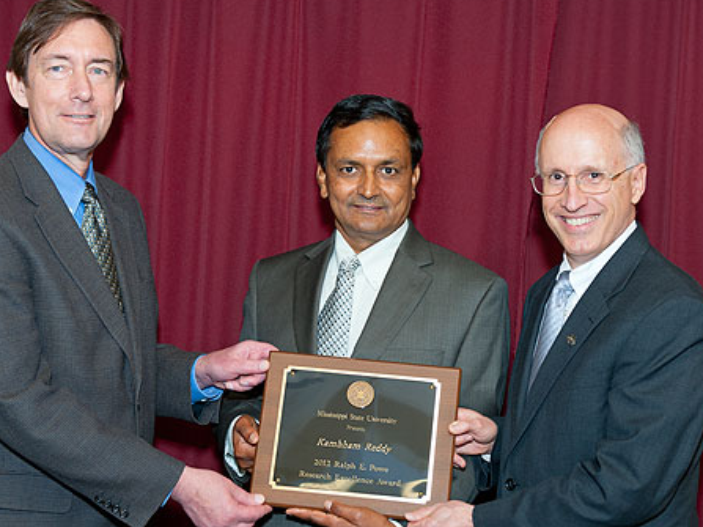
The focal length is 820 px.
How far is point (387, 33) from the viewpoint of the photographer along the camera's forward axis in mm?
3336

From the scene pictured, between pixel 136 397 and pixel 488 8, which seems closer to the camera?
pixel 136 397

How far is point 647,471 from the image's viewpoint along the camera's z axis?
6.30 ft

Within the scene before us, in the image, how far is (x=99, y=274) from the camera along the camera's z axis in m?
2.13

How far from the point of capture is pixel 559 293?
2335 millimetres

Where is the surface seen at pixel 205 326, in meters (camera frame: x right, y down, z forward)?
(-0.61, 0.26, 3.43)

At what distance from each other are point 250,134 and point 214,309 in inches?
29.2

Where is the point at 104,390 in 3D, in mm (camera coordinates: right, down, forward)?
(-646, 333, 2126)

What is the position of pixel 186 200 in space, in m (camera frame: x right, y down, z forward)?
(-0.69, -0.26, 3.43)

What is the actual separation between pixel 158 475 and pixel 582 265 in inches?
49.8

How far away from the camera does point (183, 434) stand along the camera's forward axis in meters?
3.48

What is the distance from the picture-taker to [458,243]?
3.36 metres

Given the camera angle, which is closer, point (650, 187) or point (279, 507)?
point (279, 507)

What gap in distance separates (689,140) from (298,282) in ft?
5.76

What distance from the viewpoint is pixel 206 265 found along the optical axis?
3424 mm

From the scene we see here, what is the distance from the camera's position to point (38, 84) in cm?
224

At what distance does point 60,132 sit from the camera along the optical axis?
2.22 metres

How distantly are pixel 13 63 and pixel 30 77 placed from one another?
0.08 meters

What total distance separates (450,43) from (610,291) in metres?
1.56

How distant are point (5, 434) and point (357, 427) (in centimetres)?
89
